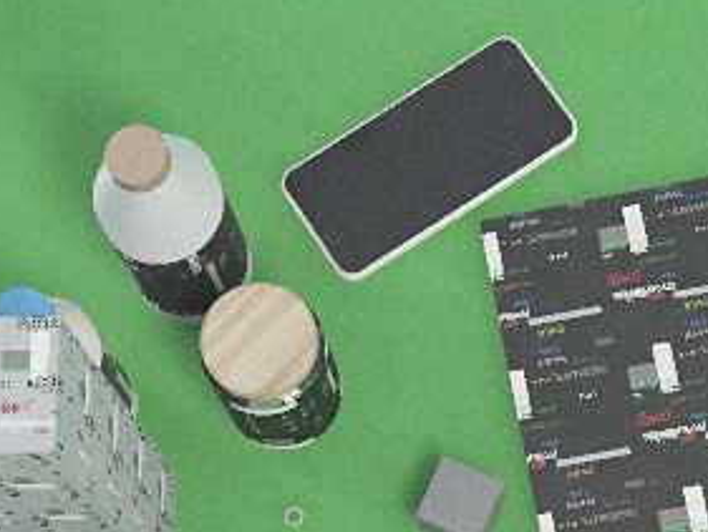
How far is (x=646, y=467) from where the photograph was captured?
48.62 inches

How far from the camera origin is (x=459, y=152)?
1303 millimetres

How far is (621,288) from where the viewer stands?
126.6 centimetres

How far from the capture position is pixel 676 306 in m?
1.26

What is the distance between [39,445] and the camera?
982 mm

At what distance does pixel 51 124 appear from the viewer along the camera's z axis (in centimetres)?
134.1

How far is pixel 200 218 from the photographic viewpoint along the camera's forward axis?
1178 mm

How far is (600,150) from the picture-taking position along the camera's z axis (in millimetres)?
1304
